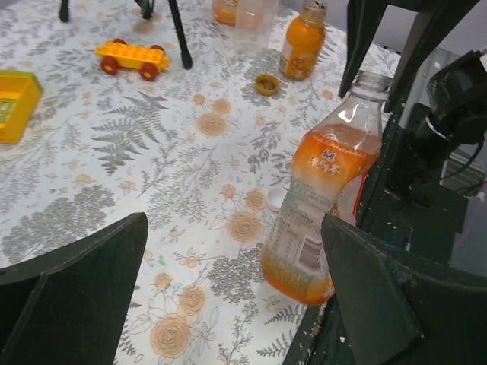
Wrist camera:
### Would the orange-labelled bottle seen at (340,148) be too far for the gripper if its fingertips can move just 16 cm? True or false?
false

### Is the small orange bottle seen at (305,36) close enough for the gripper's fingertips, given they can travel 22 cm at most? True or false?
false

